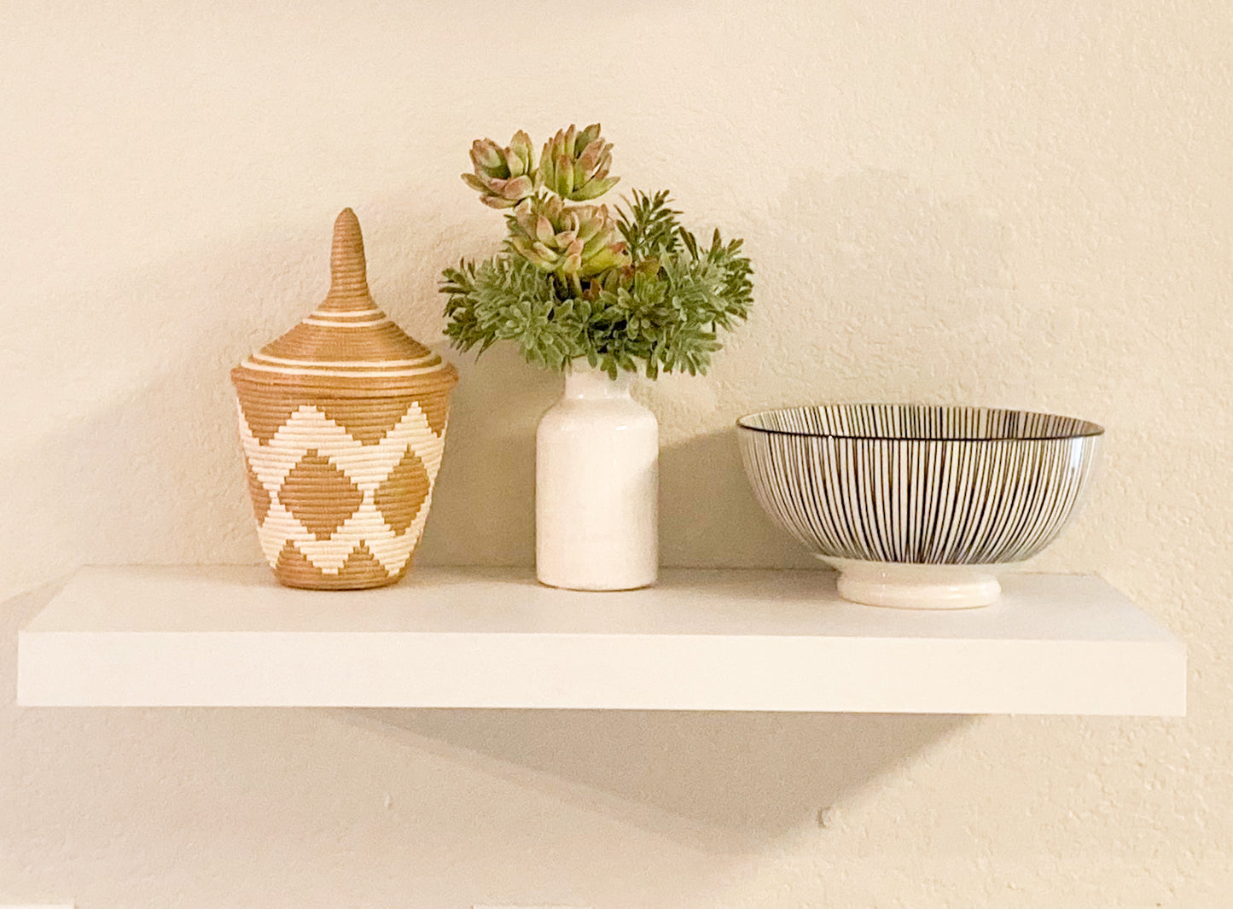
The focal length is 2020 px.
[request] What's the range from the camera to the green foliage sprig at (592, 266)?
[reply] 1113 millimeters
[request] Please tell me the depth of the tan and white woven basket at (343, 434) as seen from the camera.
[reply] 1108 millimeters
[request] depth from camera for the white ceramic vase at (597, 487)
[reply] 1136 millimeters
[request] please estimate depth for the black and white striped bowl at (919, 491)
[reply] 1085 millimeters
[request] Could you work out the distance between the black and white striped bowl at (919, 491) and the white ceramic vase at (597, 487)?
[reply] 181 millimeters
